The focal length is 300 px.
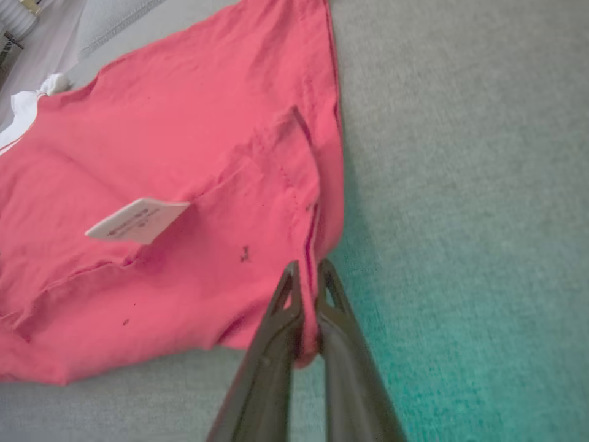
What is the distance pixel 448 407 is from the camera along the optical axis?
97mm

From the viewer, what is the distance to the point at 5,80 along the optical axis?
2274 millimetres

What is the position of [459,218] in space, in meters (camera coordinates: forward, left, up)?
(0.115, -0.064, 0.001)

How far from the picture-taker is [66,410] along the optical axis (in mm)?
167

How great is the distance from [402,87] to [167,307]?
15.3 centimetres

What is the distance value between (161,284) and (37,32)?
136.16 inches

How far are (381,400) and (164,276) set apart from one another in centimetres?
13.0

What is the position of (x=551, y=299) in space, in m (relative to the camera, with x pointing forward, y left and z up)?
(0.095, -0.086, -0.026)

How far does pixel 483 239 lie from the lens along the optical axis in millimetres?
109

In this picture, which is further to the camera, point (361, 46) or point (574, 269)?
point (361, 46)

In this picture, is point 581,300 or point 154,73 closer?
point 581,300

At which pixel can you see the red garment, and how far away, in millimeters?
(157, 159), 189 millimeters

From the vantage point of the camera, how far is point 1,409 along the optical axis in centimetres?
19.0

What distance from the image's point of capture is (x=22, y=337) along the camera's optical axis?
0.600 ft

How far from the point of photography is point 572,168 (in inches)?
4.13

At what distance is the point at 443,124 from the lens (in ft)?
0.43

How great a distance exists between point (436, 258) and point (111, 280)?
166 millimetres

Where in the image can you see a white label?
[136,220]

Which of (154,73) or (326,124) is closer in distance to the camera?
(326,124)
